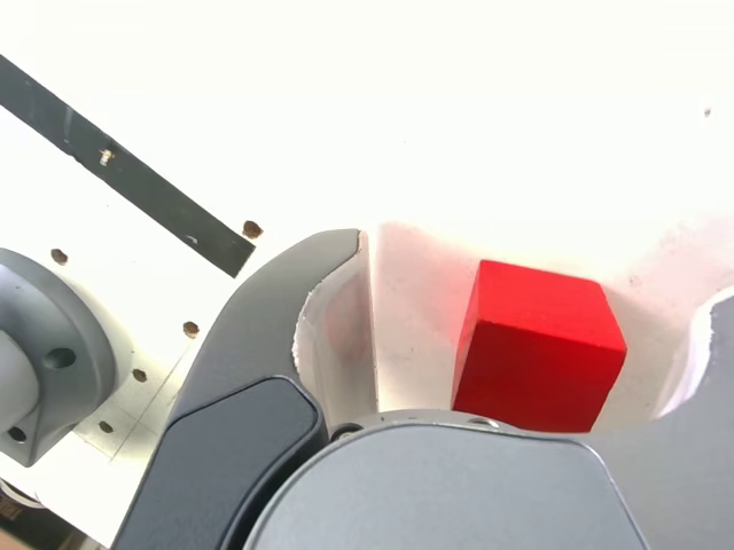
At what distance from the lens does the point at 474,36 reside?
127mm

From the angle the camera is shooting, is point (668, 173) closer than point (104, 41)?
Yes

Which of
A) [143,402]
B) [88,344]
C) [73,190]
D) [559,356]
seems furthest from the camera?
[143,402]

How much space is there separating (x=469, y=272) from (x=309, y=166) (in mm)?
68

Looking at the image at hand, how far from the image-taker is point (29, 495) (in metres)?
0.326

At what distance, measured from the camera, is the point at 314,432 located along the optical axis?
6.6cm

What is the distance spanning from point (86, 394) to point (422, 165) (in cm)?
20.5

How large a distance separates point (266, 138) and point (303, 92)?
2.1 cm

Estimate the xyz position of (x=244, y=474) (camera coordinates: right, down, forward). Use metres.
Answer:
(-0.016, 0.027, 0.061)

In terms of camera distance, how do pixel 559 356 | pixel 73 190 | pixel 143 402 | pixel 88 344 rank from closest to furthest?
pixel 559 356 → pixel 73 190 → pixel 88 344 → pixel 143 402

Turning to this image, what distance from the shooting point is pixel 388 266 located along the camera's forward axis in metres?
0.168

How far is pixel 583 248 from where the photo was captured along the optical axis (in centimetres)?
14.7

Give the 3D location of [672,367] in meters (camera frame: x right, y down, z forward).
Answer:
(0.110, 0.033, 0.157)

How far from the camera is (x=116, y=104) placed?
165 mm

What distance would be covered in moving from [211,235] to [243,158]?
3.7 centimetres

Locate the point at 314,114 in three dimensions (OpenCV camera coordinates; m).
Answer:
(-0.016, -0.054, 0.149)

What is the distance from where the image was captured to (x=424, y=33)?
13.0 centimetres

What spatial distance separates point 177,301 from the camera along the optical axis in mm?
202

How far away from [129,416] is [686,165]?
28.1cm

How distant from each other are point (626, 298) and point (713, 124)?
0.189 ft

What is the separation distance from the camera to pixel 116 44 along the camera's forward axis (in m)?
0.155
